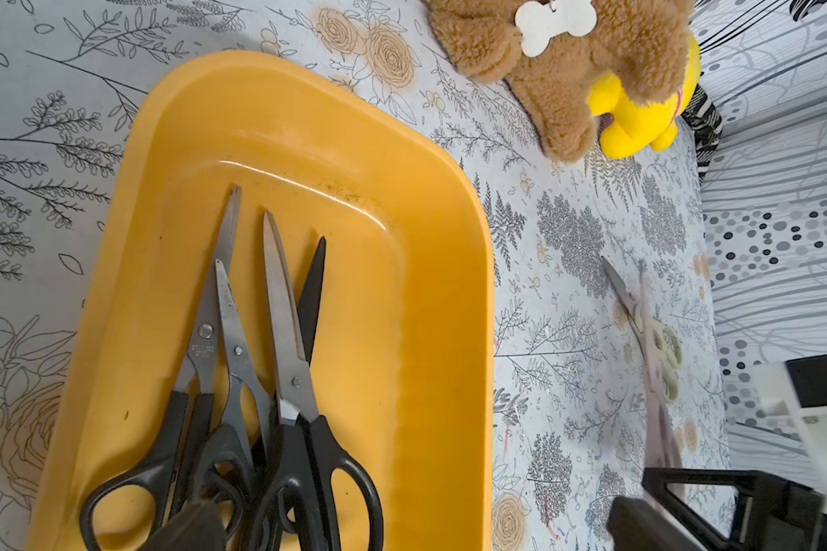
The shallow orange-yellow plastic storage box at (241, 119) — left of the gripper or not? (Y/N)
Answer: Y.
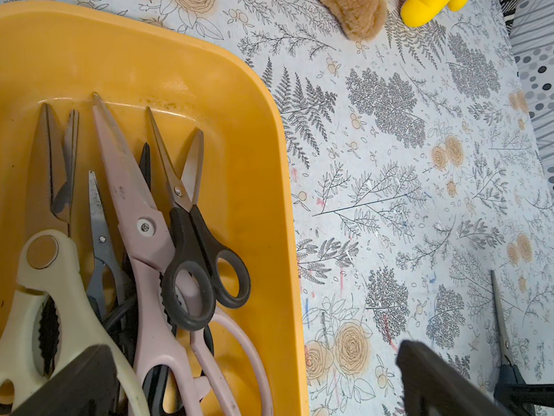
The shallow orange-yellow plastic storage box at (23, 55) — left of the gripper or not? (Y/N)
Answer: Y.
